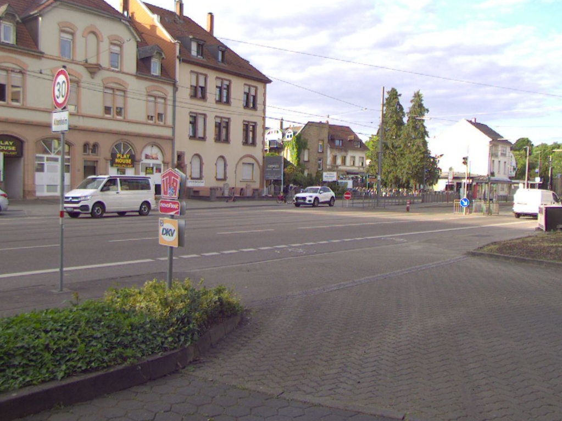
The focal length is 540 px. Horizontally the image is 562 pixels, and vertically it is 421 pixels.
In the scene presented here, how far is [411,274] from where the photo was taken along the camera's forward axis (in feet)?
34.7

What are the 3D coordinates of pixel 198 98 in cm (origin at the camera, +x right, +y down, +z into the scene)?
(-719, -932, 4640)

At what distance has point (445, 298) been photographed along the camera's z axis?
27.4ft

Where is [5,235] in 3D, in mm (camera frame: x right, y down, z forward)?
(-7723, 674, 14634)

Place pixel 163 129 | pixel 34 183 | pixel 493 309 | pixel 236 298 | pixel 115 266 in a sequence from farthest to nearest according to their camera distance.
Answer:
pixel 163 129, pixel 34 183, pixel 115 266, pixel 236 298, pixel 493 309

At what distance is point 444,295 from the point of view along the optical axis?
28.3 ft

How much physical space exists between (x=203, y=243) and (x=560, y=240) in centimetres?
929

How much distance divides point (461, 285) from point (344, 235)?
9375 millimetres

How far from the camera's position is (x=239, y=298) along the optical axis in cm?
821

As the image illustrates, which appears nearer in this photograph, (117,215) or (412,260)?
(412,260)

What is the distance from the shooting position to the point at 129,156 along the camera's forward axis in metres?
40.9

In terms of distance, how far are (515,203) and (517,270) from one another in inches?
1027

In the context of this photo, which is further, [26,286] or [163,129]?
[163,129]

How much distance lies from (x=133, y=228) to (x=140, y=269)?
8320 mm

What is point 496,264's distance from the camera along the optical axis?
12.0 m

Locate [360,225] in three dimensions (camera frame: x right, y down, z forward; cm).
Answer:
(323, 58, 2261)

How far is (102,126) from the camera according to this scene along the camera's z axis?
126 ft

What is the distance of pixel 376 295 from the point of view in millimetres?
8549

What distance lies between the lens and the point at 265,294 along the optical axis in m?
8.46

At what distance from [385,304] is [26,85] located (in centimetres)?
3286

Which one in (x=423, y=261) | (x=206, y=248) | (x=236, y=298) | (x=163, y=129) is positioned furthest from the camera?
(x=163, y=129)

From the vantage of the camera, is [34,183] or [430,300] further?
[34,183]

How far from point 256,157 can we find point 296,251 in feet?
129
